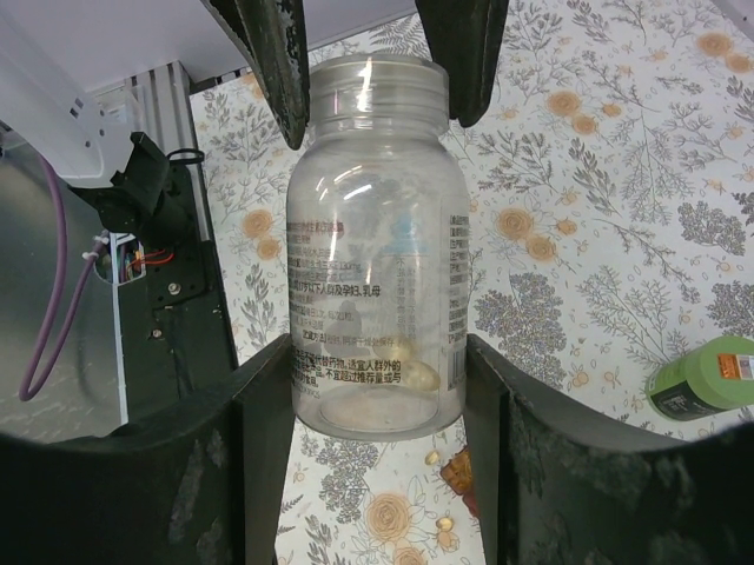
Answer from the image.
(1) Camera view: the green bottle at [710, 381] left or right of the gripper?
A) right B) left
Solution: A
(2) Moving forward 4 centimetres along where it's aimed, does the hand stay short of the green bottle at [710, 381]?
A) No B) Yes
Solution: B
